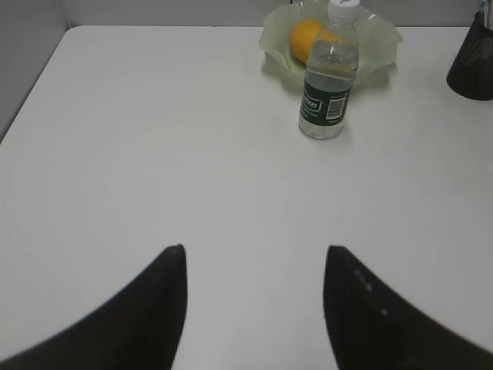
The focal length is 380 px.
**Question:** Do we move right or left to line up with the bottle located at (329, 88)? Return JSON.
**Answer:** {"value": "right"}

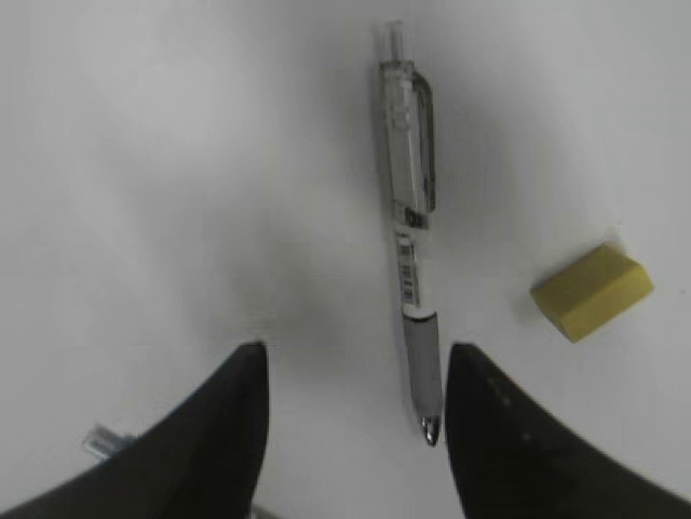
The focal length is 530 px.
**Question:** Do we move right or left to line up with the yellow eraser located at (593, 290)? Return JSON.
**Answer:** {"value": "right"}

